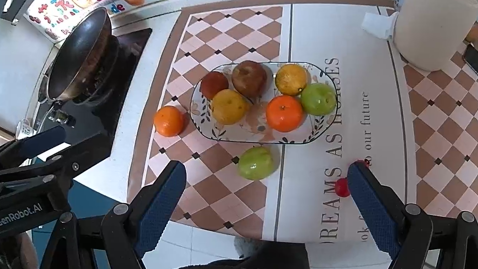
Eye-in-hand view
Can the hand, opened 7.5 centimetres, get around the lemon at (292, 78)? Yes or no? Yes.
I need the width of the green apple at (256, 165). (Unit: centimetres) 5.7 centimetres.
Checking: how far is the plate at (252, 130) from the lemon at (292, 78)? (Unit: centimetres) 11.6 centimetres.
